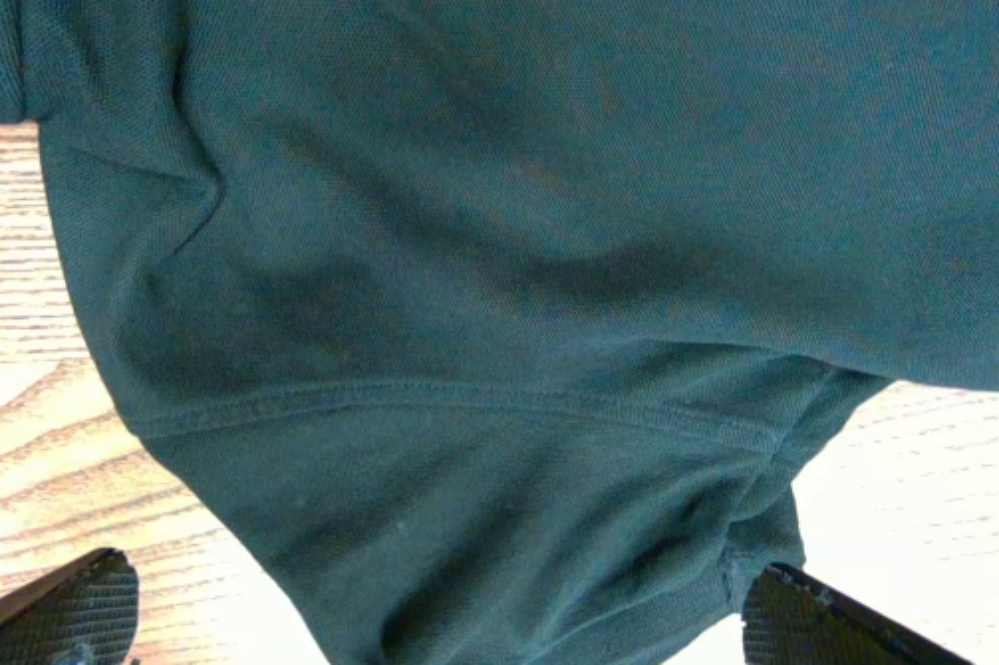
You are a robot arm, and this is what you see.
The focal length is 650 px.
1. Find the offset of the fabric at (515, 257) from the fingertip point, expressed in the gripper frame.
Right: 19 millimetres, then up: 21 millimetres, then forward: 96 millimetres.
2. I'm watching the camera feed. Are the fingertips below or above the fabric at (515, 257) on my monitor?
Below.
